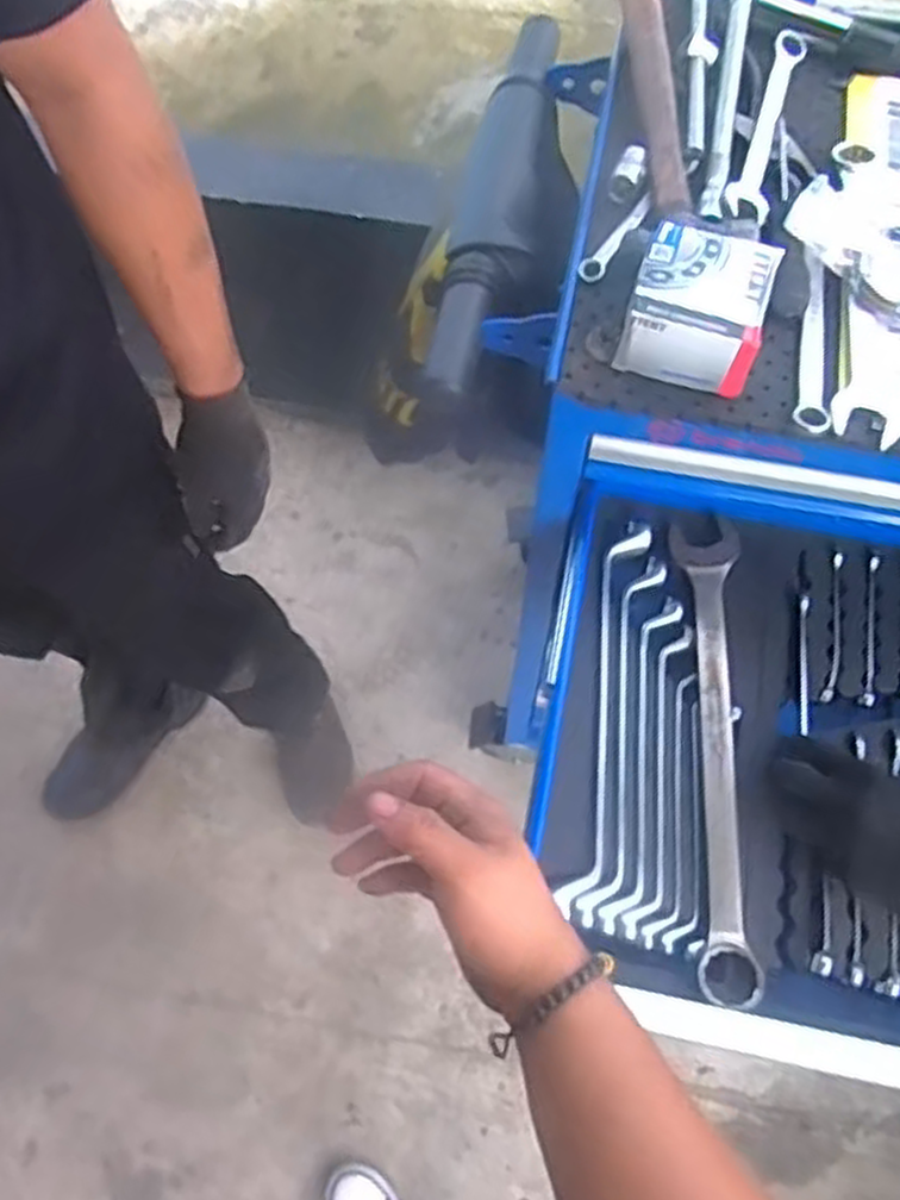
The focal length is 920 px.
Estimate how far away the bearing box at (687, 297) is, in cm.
61.2
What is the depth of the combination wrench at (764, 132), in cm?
71.8
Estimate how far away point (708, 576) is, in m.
0.658
